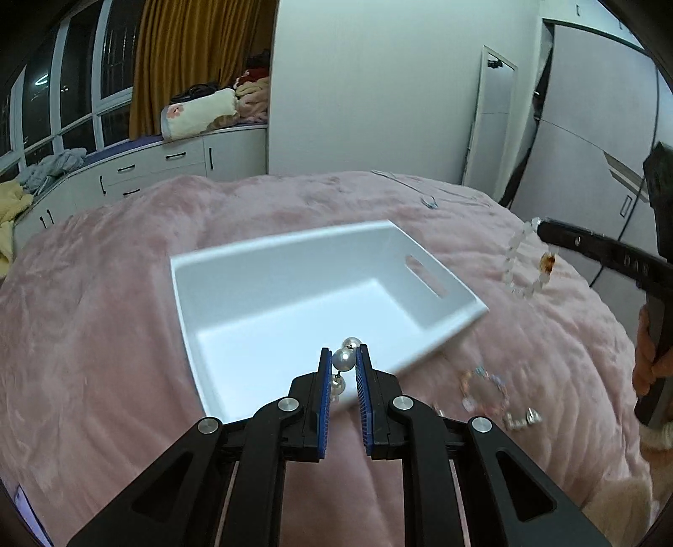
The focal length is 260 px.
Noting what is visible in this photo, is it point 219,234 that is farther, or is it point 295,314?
point 219,234

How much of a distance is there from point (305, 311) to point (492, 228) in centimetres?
55.1

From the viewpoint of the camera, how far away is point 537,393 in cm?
27.0

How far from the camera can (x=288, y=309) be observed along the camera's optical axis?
1.077 feet

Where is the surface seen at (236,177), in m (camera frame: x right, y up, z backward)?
(-0.608, 0.666, -1.340)

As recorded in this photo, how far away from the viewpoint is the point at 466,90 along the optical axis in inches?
40.95

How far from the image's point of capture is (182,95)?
3.065 ft

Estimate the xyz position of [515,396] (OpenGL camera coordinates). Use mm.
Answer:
(239, -144, -270)

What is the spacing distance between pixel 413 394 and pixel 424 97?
1430mm

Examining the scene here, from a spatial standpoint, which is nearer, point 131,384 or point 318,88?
point 131,384

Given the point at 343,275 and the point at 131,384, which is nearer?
the point at 131,384

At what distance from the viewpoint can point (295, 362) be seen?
0.913 feet

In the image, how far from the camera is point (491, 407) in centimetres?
26.0

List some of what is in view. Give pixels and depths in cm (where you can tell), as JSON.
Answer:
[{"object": "white box", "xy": [294, 303], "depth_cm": 33.3}, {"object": "pink bed", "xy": [125, 336], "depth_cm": 21.4}, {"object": "pearl earring", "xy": [343, 359], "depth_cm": 12.0}, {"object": "colourful bead bracelet", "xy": [483, 389]}]

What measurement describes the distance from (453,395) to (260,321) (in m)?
0.253

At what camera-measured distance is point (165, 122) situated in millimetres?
933

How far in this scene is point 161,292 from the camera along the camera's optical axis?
273mm

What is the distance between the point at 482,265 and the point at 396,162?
105.5 centimetres
